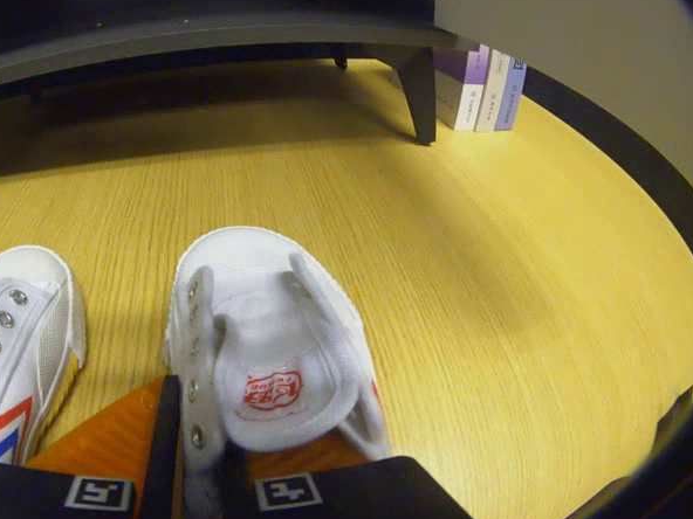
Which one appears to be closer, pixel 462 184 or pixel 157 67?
pixel 462 184

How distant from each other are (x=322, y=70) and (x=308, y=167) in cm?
29.9

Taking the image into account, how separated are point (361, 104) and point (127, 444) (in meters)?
0.439

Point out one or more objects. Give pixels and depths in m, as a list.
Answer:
- cabinet (166, 37): 0.189 m

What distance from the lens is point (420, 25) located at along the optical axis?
0.874 ft

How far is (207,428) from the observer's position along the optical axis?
101mm

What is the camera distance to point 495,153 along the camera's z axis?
0.383 m

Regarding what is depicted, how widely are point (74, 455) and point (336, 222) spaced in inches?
8.85

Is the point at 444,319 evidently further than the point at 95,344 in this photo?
Yes

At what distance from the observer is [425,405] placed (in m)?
0.182

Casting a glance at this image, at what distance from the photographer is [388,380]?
0.189 meters

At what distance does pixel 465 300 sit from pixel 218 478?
18.7 cm

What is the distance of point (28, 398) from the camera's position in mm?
106

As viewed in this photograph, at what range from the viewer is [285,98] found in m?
0.410

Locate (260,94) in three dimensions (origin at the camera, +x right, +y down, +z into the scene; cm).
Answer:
(-9.3, -23.1, 41.5)

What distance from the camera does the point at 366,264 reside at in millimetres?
242

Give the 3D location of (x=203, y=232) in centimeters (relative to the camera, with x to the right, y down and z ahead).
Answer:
(-9.6, -2.1, 23.9)

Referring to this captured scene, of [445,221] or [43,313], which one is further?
[445,221]
